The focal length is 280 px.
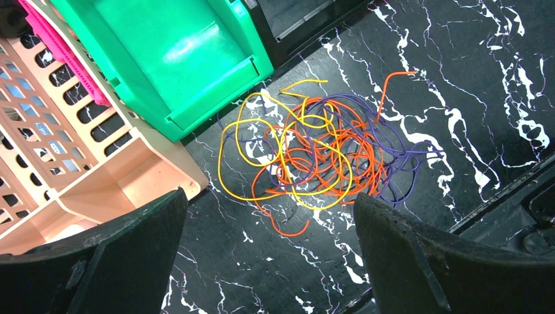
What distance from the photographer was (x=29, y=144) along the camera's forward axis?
22.6 centimetres

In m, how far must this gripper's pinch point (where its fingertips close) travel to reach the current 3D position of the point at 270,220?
0.168

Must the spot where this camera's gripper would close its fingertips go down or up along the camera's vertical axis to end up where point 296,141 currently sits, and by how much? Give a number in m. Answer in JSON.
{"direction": "up", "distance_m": 0.037}

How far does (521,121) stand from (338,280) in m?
0.269

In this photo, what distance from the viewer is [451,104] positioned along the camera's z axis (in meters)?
0.307

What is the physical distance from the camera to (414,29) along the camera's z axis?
0.301 meters

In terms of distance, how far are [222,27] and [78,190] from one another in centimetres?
20.5

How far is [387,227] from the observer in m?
0.104

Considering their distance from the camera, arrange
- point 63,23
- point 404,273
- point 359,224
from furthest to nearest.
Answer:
point 63,23, point 359,224, point 404,273

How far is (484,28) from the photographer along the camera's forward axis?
303 millimetres

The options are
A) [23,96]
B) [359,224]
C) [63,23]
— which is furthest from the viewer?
[23,96]

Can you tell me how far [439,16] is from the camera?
0.987 ft

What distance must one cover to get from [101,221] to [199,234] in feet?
0.329

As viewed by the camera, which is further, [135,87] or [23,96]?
[23,96]

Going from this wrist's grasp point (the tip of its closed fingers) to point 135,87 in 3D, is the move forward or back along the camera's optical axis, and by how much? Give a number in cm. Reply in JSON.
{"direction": "forward", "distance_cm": 8.6}

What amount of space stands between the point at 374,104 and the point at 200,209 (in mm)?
219

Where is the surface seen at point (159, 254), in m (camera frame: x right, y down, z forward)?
(-0.045, 0.038, 0.112)

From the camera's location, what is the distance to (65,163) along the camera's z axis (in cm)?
25.9

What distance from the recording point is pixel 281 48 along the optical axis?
25.7 centimetres

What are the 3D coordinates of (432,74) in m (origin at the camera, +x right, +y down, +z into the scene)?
(0.174, -0.093, 0.305)

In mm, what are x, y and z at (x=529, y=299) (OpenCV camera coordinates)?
(46, 25, 50)

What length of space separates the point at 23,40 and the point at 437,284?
40.5 cm

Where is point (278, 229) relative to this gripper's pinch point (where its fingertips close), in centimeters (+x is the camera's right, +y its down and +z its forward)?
(0.9, 5.7, 15.3)

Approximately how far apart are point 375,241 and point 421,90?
9.83 inches

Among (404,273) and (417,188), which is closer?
(404,273)

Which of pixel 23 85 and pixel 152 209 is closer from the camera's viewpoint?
pixel 152 209

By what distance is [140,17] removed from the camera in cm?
29.1
